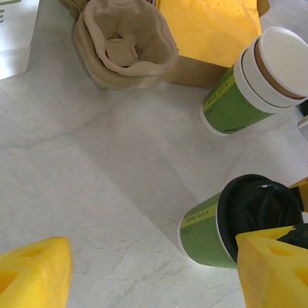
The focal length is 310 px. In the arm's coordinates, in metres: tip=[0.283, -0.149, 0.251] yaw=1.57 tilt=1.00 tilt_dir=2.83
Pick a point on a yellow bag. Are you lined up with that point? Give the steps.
Yellow bag: at (206, 13)
Where the gripper would land if lowered straight down: (47, 280)
Offset right in the picture ≈ 0.176 m
Offset up in the picture ≈ 0.371 m
Picture right, in the arm's axes = (cos(yaw), sin(yaw)) = (cos(1.57), sin(1.57)) = (0.001, 1.000)
Picture up, in the arm's axes = (-sin(yaw), cos(yaw)) = (-1.000, 0.001)
Move = offset right × picture right + offset up × picture up = 0.176 × (0.001, 1.000) + 0.371 × (-1.000, 0.001) = (-0.371, 0.176) m
Goal = tip + move = (0.283, -0.149) + (-0.371, 0.176) = (-0.088, 0.027) m
Length of the move = √((-0.371)² + 0.176²) = 0.411 m
Lined up (within 0.02 m)? 0.411 ≥ 0.02, so no
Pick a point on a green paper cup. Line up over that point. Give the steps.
Green paper cup: at (212, 230)
Where the gripper would land if lowered straight down: (47, 280)
Offset right in the picture ≈ 0.122 m
Offset up in the picture ≈ 0.038 m
Picture right, in the arm's axes = (cos(yaw), sin(yaw)) = (cos(1.57), sin(1.57)) = (0.001, 1.000)
Picture up, in the arm's axes = (-sin(yaw), cos(yaw)) = (-1.000, 0.001)
Move = offset right × picture right + offset up × picture up = 0.122 × (0.001, 1.000) + 0.038 × (-1.000, 0.001) = (-0.038, 0.122) m
Goal = tip + move = (0.283, -0.149) + (-0.038, 0.122) = (0.245, -0.027) m
Length of the move = √((-0.038)² + 0.122²) = 0.128 m
Lined up before the move (within 0.02 m)? 0.128 ≥ 0.02, so no
